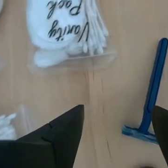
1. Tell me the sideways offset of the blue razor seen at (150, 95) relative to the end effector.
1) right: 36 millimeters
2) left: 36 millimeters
1
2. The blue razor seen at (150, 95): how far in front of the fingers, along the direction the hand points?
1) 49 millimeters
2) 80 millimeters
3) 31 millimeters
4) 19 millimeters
1
